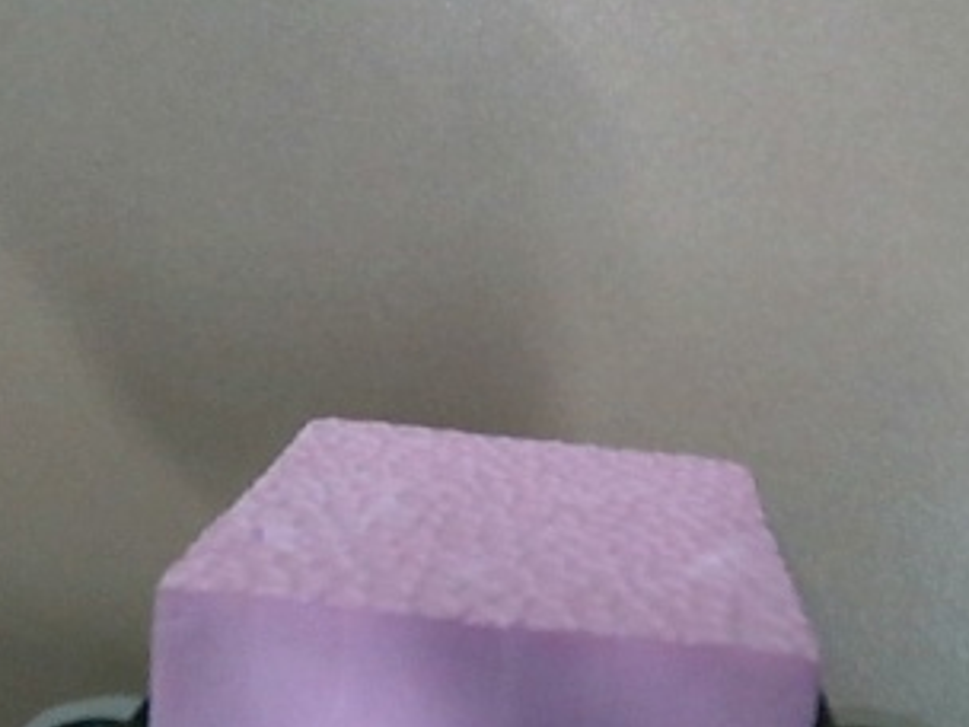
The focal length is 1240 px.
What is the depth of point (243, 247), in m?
0.225
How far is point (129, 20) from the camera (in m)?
0.223
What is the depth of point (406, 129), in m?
0.223
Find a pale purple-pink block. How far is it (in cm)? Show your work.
Location: (486, 690)
Endpoints: (154, 691), (817, 691)
Size in the image = 817 - 154 = 663 px
True size ≈ 5.9 cm
Distance from the camera = focal length × true size / size in the image = 1240 × 5.9 / 663 = 11.0 cm
